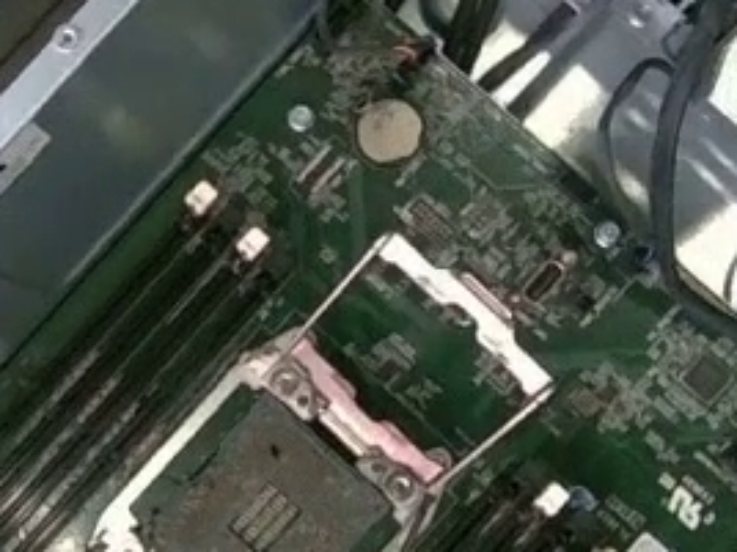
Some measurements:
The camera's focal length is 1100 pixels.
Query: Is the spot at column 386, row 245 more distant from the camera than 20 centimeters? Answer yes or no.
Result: yes
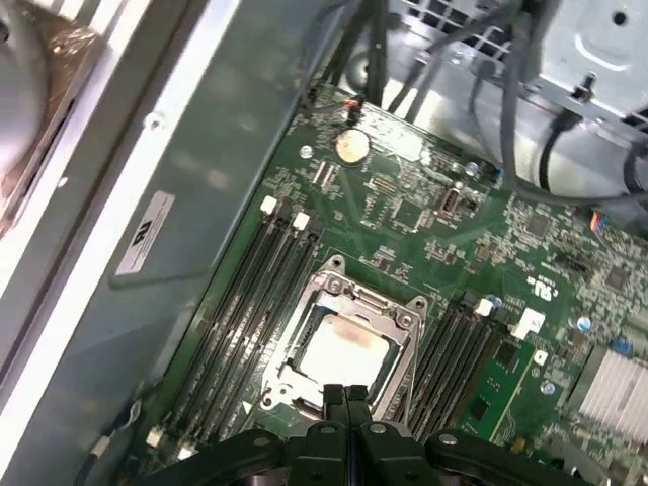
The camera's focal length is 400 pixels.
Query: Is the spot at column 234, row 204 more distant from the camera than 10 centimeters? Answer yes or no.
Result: yes
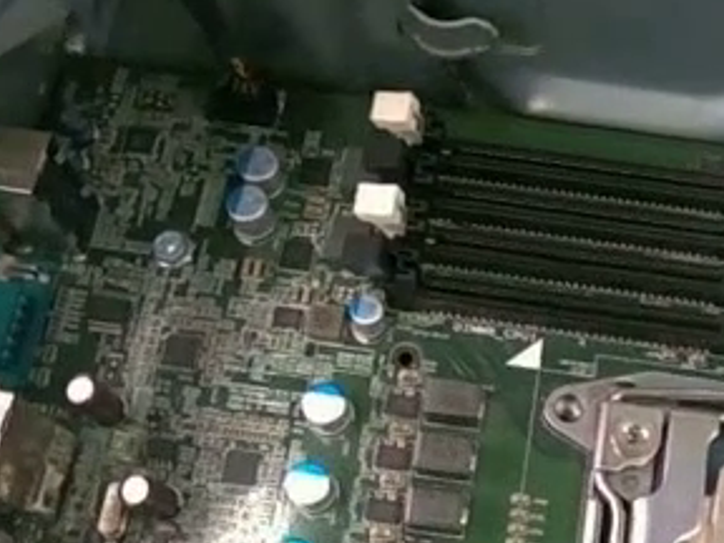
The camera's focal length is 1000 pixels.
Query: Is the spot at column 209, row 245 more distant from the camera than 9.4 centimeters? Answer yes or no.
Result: yes
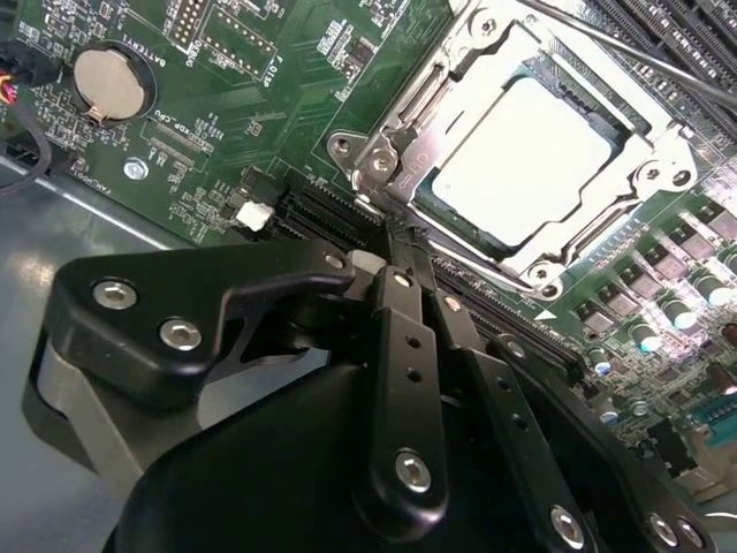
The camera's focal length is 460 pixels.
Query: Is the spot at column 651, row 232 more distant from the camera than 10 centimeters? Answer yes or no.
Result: yes
